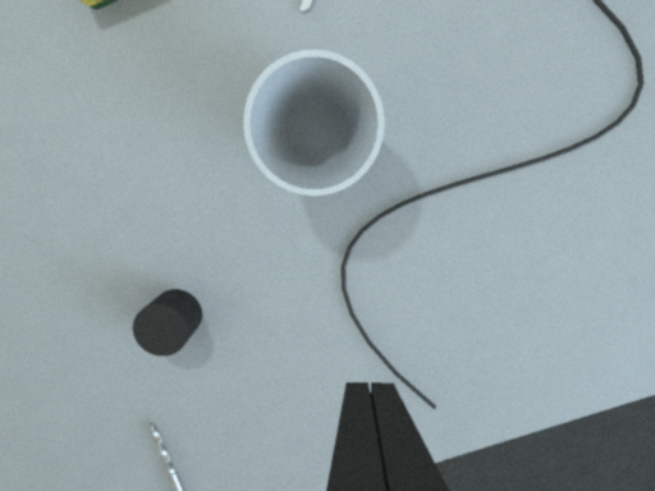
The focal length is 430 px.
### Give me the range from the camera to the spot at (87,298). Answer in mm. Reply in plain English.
About 303 millimeters from the camera.

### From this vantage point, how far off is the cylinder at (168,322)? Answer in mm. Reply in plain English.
Depth: 273 millimeters.

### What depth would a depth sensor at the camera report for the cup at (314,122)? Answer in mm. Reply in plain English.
Roughly 272 millimeters.

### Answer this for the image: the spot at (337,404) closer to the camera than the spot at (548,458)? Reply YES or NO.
YES.

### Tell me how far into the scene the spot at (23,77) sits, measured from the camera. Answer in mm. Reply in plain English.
It's 273 millimeters away.

